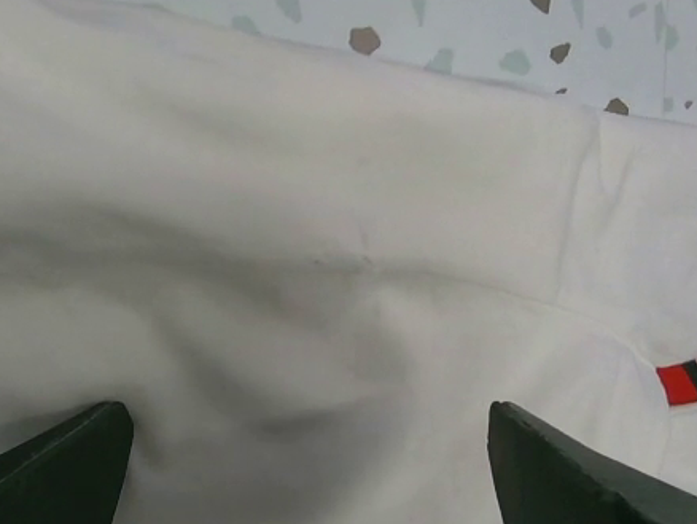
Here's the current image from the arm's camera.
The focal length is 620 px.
the point at (x=616, y=152) or the point at (x=126, y=42) nearer to camera
The point at (x=126, y=42).
How far does the point at (x=169, y=491) lie from the point of view of this shot?
156 mm.
Find the depth of the point at (x=153, y=8).
150 mm.
Give an estimate of the distance between the point at (x=616, y=152) and the point at (x=126, y=42).
178 mm.
From the point at (x=303, y=85), how far is the point at (x=153, y=8)?
41 mm.
how far apart the point at (x=169, y=491) and the point at (x=253, y=389)
34 mm.
What is the depth value of the point at (x=312, y=279)?
172 mm.
Estimate the camera's range to the point at (x=303, y=85).
170 mm.
